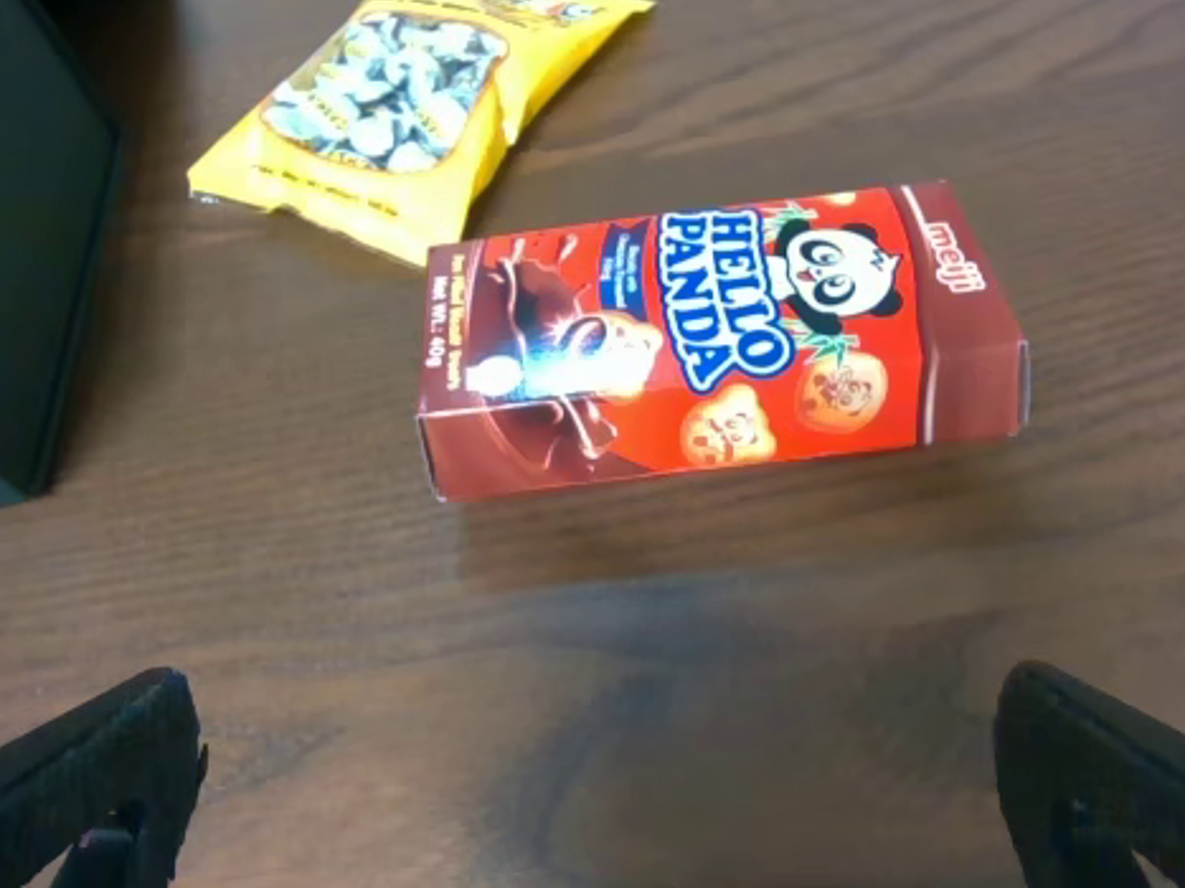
The Hello Panda box at (770, 331) is the destination. Which way should the yellow packet at (369, 148) be pushed: left or right? -> Right.
To reach the Hello Panda box at (770, 331), which vertical direction in the picture must the yellow packet at (369, 148) travel? -> Down.
Relative to the yellow packet at (369, 148), is the Hello Panda box at (770, 331) farther from or closer to the camera? -> Closer.
